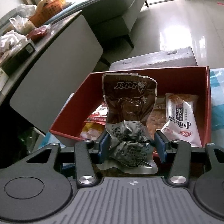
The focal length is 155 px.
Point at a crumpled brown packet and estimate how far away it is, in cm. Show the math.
Location: (130, 99)
Endpoints: (127, 172), (132, 73)
Apparent size = √((132 − 127)² + (172 − 73)²) = 99 px
True size ≈ 9.0 cm
Distance from the camera = focal length × true size ÷ apparent size = 155 × 9.0 ÷ 99 = 14.1 cm
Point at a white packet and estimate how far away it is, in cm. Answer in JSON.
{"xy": [179, 120], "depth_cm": 24.4}
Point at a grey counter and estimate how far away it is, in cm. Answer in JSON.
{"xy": [50, 61], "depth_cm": 53.2}
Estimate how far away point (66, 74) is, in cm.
61.6
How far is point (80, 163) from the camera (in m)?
0.069
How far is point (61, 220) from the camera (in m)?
0.032
